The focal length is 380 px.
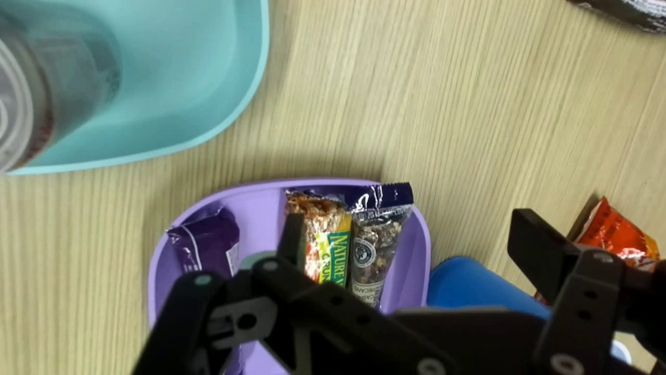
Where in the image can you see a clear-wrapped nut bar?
[371, 253]

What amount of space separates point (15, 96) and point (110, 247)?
16.0cm

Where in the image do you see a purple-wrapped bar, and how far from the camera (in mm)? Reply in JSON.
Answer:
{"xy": [205, 242], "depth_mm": 226}

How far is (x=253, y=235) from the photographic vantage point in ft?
0.867

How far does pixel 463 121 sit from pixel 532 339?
213 mm

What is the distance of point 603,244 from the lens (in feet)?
1.094

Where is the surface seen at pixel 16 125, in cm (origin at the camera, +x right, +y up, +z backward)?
(-8.9, 1.7, -10.7)

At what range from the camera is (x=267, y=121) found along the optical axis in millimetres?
240

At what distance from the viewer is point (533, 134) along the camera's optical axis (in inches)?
11.70

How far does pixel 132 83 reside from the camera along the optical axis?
8.36 inches

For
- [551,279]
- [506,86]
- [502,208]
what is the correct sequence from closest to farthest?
[551,279] → [506,86] → [502,208]

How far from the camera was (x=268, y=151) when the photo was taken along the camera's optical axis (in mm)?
247

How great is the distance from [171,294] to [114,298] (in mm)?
189

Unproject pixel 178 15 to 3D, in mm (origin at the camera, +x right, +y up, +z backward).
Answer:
(-85, 93, -207)

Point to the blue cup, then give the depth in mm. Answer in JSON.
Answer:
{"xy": [463, 284], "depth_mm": 298}

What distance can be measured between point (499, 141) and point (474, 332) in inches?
9.12

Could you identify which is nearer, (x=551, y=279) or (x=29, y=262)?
(x=551, y=279)

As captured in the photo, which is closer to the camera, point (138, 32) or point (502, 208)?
point (138, 32)

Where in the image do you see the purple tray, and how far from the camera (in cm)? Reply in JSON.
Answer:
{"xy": [408, 258], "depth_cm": 29.2}

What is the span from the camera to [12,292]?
0.236m

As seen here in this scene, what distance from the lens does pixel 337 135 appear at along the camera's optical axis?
256 millimetres

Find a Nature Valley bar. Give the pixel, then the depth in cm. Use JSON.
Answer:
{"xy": [325, 246], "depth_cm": 25.5}
